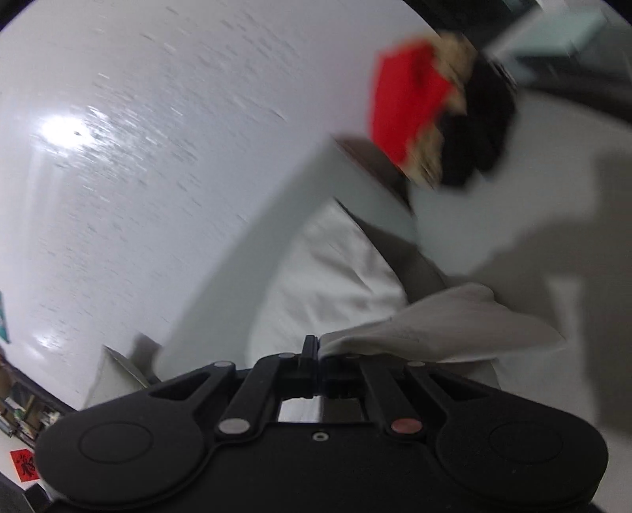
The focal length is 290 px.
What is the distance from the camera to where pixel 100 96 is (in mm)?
431

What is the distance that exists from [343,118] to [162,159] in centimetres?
39.0

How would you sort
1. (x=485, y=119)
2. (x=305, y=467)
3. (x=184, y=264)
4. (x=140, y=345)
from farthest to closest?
(x=140, y=345)
(x=184, y=264)
(x=485, y=119)
(x=305, y=467)

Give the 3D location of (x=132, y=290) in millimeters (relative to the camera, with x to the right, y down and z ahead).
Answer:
(-548, 39, 741)

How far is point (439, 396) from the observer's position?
6.8 cm

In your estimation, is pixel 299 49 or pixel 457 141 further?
pixel 299 49

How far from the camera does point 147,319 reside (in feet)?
2.618

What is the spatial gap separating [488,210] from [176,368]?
800mm

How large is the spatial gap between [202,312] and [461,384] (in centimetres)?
61.5

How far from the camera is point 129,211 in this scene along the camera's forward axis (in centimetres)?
60.9

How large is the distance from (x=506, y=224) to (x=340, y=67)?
16.68 inches

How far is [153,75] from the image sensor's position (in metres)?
0.430

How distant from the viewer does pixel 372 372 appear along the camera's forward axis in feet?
0.281

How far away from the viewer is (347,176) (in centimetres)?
45.4

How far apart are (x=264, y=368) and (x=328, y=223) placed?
1.332ft

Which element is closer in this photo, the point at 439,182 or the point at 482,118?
the point at 482,118

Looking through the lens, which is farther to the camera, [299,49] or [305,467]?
[299,49]

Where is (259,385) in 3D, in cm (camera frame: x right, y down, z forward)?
(-1.7, 3.0, 7.6)

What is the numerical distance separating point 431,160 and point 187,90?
0.481m

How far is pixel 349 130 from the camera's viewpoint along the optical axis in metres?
0.517

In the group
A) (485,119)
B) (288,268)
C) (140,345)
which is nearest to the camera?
(485,119)

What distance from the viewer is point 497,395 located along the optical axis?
0.063 metres

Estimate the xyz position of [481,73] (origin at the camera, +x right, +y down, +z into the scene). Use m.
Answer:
(0.184, -0.232, 0.242)
